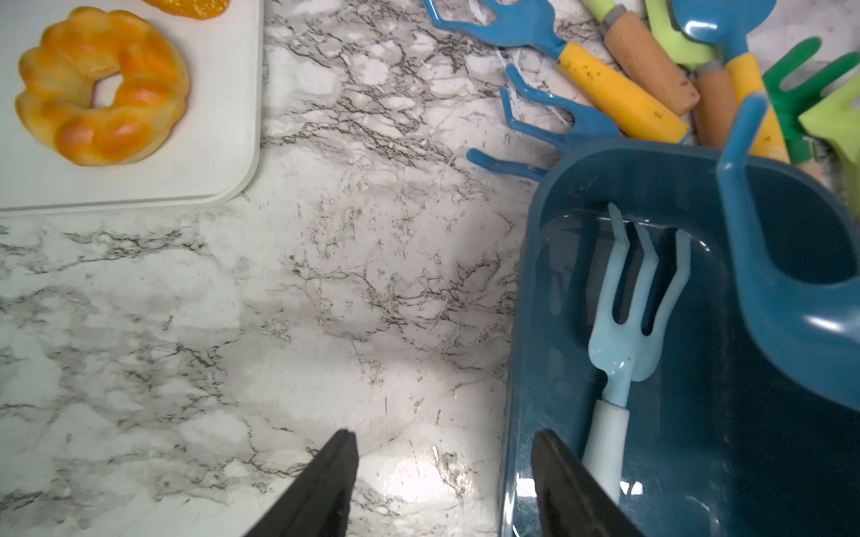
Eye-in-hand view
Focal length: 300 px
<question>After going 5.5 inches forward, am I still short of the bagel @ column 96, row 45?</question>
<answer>yes</answer>
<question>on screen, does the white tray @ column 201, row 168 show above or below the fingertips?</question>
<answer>above</answer>
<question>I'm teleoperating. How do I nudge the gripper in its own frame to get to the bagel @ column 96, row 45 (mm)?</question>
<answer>left 230 millimeters; up 125 millimeters; forward 183 millimeters</answer>
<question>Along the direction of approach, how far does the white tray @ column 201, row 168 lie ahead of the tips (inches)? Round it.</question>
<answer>6 inches</answer>
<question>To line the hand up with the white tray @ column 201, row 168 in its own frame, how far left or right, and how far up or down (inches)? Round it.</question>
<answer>left 7 inches; up 2 inches</answer>
